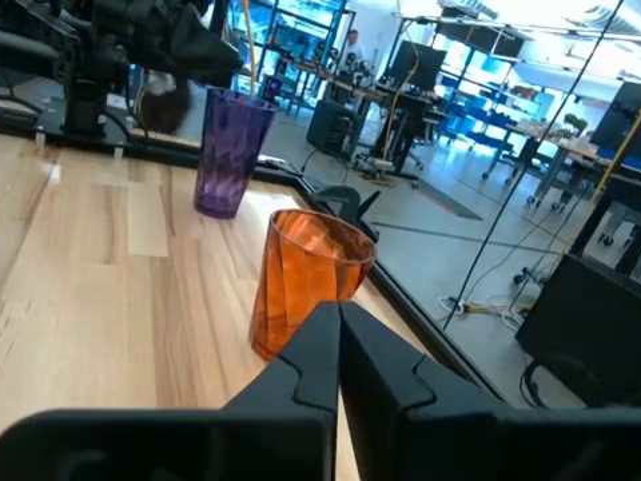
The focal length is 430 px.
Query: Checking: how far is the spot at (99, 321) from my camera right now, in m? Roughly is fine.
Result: 0.34m
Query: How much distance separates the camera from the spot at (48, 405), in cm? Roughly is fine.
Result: 26cm
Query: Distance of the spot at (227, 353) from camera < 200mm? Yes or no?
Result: no
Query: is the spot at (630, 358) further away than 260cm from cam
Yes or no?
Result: no
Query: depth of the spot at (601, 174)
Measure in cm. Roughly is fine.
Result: 251cm
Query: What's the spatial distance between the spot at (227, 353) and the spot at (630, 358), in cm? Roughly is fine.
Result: 229cm
